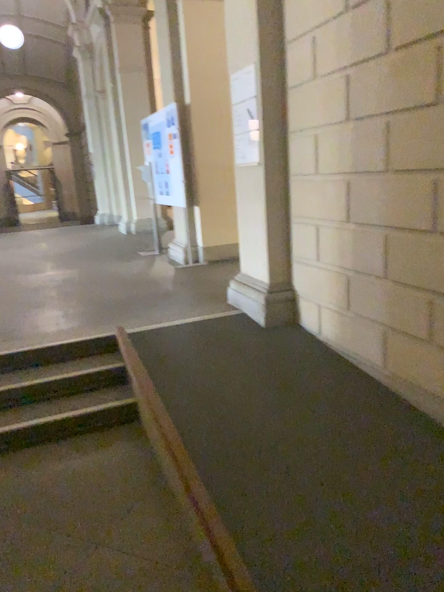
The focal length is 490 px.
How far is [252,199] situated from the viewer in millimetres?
3906

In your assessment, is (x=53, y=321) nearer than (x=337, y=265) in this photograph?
No

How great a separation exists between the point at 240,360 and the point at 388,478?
1296 mm

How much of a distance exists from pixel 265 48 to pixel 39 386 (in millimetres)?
2794

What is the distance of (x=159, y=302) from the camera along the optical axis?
4465mm

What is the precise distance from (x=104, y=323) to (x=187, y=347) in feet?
3.08

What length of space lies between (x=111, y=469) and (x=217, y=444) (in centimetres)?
70

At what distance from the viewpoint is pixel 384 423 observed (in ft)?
8.04

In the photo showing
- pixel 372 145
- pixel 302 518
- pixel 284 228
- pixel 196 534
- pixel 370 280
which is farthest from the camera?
pixel 284 228

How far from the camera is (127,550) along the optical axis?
6.79 ft

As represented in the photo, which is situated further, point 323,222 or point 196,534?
point 323,222

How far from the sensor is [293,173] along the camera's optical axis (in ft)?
11.5

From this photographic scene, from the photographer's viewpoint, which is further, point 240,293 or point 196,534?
point 240,293

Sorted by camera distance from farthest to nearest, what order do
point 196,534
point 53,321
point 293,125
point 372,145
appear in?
1. point 53,321
2. point 293,125
3. point 372,145
4. point 196,534

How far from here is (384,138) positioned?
2.56 meters

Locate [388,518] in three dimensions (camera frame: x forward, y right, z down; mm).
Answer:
(1867, 637, 870)

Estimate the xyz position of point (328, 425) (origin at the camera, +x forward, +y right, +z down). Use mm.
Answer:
(2449, 536, 679)

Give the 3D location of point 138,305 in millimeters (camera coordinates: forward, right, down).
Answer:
(4438, -744, 143)

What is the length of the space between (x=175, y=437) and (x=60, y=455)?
91 centimetres

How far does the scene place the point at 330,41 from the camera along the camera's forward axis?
2.86 m

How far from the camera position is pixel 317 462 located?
7.17 ft

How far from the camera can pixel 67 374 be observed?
334 centimetres

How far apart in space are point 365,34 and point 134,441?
2.60m
